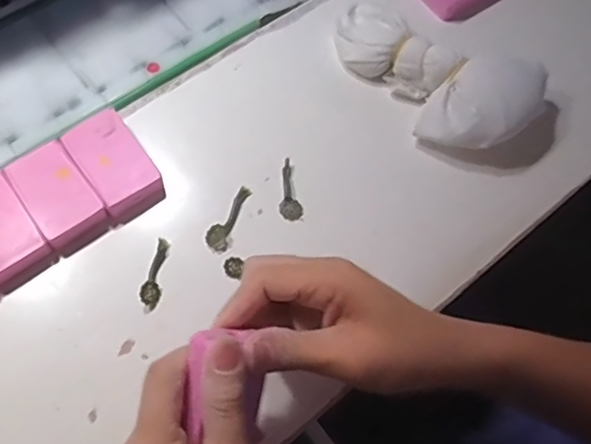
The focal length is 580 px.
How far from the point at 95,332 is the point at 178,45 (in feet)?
0.764

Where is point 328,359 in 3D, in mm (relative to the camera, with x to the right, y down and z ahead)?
(15, 68, 292)

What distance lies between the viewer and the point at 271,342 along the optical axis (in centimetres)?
29.1

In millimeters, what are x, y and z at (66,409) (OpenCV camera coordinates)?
(-141, 114, 349)

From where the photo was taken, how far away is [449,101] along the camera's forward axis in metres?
0.423

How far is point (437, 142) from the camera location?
0.431m

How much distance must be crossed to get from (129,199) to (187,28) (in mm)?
159

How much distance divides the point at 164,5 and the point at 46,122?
0.140 m

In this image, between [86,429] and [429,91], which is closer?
[86,429]

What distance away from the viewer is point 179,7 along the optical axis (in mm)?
464

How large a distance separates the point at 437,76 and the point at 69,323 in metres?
0.313

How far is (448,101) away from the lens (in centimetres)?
42.4

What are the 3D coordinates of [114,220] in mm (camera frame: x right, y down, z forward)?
(-128, -2, 394)

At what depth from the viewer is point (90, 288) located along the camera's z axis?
1.230 feet

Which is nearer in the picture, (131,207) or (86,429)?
(86,429)

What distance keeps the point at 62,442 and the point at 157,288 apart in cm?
10.7

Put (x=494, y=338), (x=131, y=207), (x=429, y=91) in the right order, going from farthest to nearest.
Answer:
(x=429, y=91) → (x=131, y=207) → (x=494, y=338)

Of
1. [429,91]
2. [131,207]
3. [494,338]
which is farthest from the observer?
[429,91]

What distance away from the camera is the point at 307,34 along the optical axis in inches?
18.34

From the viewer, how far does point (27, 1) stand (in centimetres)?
45.8

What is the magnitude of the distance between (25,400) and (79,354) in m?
0.041

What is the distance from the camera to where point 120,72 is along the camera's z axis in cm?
43.8
